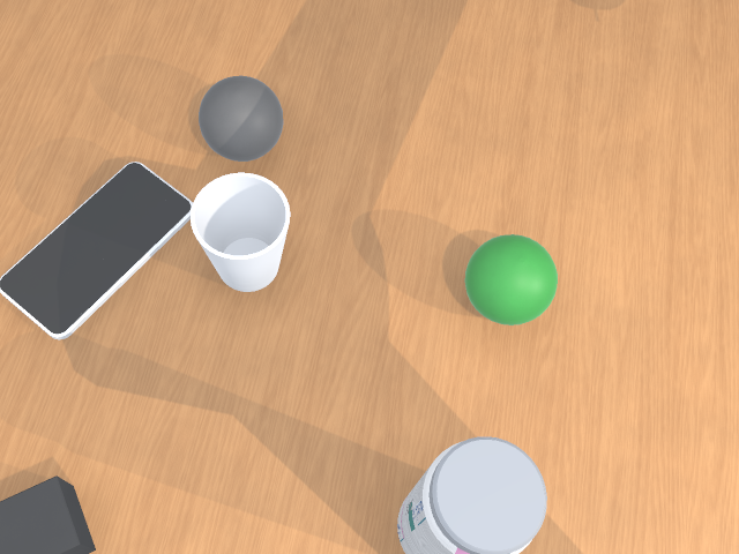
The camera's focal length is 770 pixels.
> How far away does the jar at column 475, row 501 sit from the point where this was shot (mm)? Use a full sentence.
From the viewpoint of this photo, the jar at column 475, row 501 is 387 mm away.
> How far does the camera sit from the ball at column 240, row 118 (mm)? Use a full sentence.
The range from the camera to the ball at column 240, row 118 is 578 mm.
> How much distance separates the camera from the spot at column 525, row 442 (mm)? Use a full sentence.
Measured from the camera, the spot at column 525, row 442 is 554 mm away.
